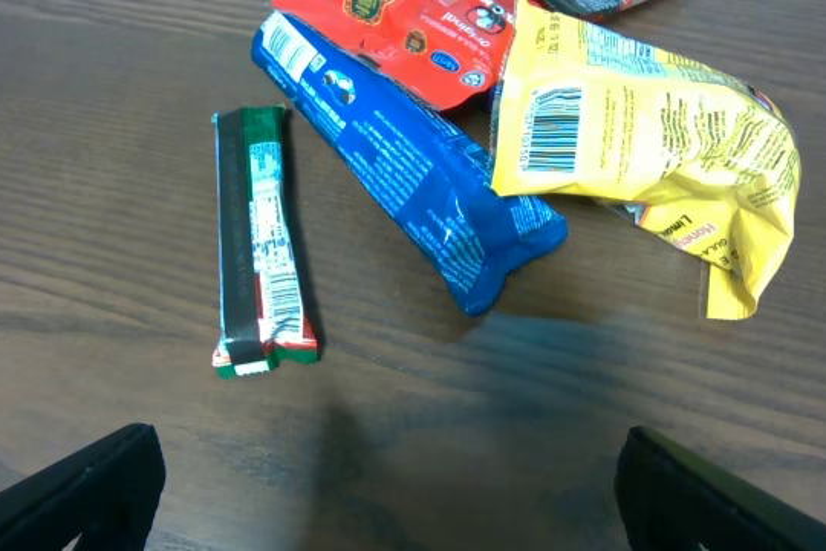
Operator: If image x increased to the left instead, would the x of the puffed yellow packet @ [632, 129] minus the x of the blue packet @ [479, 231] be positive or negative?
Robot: negative
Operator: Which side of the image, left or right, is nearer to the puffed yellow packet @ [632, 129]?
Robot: right
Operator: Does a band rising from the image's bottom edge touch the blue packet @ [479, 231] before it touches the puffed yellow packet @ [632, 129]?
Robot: yes
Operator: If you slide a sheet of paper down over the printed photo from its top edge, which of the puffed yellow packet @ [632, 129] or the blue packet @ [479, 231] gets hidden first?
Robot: the puffed yellow packet
